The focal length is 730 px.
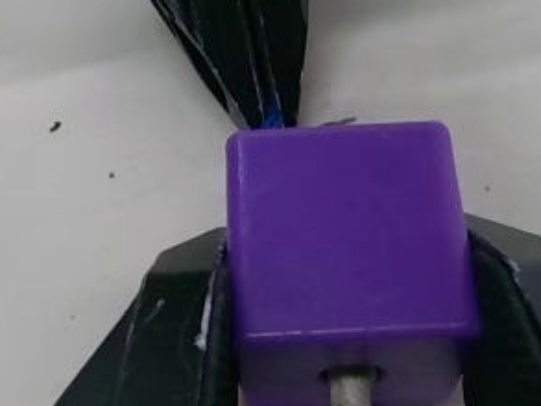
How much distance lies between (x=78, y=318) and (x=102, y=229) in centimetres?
1.5

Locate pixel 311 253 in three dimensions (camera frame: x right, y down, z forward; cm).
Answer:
(0.5, 0.6, 8.1)

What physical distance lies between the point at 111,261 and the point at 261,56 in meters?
0.04

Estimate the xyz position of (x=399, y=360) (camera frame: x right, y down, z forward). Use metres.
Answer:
(0.015, 0.018, 0.082)

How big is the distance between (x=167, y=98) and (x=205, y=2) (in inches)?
0.88

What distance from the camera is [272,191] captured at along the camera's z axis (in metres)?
0.09

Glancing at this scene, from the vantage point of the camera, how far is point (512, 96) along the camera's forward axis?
0.12 meters

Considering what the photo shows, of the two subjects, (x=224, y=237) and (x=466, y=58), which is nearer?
(x=224, y=237)

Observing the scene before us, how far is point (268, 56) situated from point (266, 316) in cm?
4.6

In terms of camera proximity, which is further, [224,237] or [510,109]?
[510,109]

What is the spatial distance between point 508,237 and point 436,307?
0.01 metres

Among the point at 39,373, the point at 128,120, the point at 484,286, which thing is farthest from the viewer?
the point at 128,120

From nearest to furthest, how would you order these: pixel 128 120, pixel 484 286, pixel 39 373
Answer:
pixel 484 286, pixel 39 373, pixel 128 120

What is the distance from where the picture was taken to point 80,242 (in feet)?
0.36

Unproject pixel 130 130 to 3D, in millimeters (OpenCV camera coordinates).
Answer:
(-24, -12, 121)

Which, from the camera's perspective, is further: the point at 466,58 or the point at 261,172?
the point at 466,58

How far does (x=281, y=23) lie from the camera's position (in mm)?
109

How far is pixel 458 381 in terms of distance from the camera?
0.290 feet

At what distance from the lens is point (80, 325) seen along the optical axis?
4.11 inches

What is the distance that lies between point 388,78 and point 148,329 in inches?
2.72

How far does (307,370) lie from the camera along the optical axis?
8.3cm

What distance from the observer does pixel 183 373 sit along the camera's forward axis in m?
0.07

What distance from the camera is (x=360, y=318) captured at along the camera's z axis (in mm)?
77
